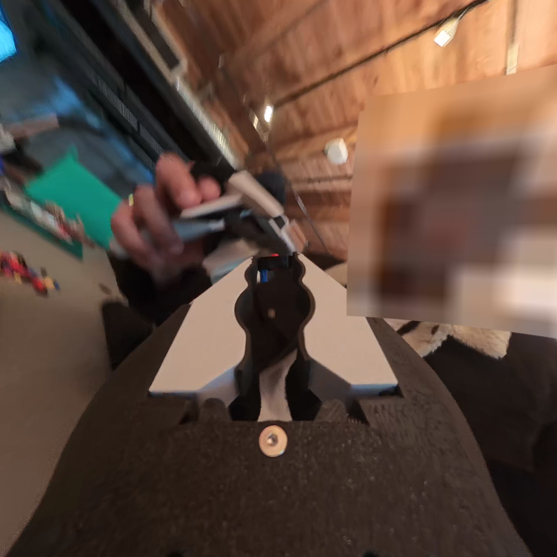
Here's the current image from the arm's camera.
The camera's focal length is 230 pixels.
<question>how far is it point [398, 38] to point [50, 374]
[m]</question>
<answer>around 2.99 m</answer>
<question>Of point [503, 449] and point [551, 40], which sits deeper in the scene?</question>
<answer>point [551, 40]</answer>
<question>Identify the one closer to the camera: point [398, 38] or point [119, 43].</question>
<answer>point [398, 38]</answer>
<question>Give the 3D distance separating point [119, 43] and point [503, 449]. [m]</question>
<answer>around 6.17 m</answer>
